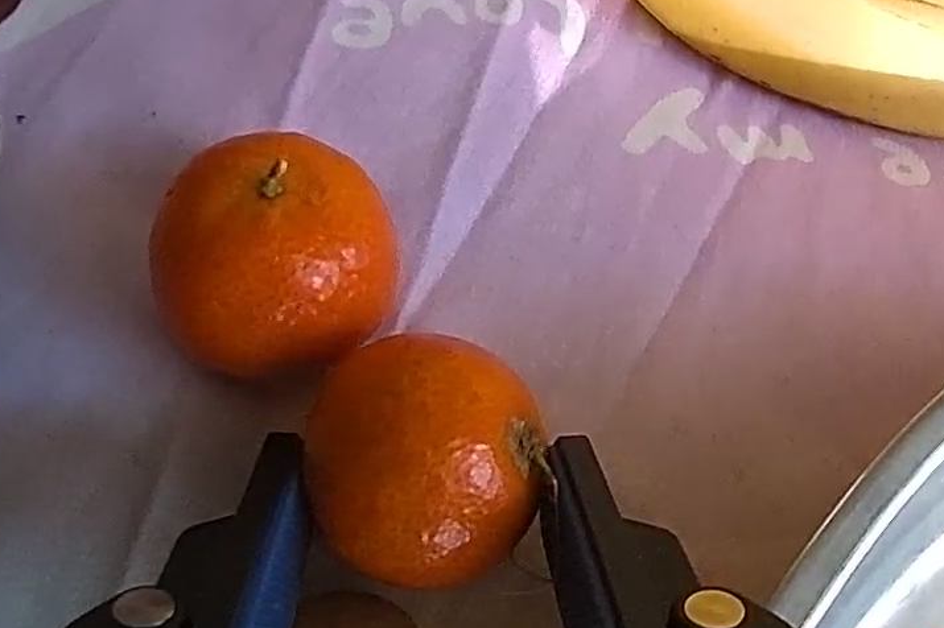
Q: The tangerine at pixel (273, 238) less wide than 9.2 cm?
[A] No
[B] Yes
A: B
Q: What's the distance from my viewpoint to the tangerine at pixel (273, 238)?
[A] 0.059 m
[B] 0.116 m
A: B
